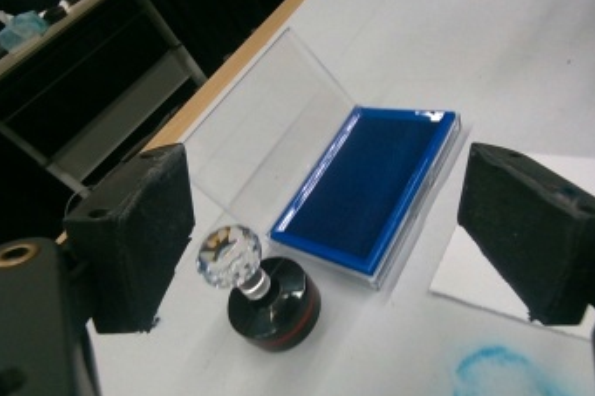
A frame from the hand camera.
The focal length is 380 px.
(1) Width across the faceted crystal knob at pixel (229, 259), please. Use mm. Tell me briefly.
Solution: About 30 millimetres.
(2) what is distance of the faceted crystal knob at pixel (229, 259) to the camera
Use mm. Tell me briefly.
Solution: 182 millimetres or so.
